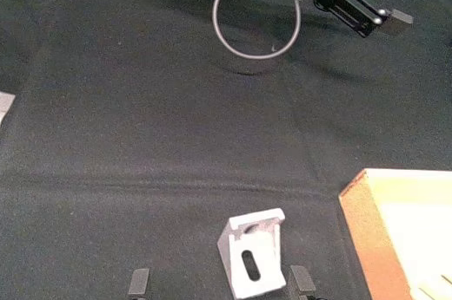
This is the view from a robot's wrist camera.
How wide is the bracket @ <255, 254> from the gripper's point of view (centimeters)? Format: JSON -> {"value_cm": 3.9}
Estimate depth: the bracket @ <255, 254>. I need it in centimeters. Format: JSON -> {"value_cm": 22.9}
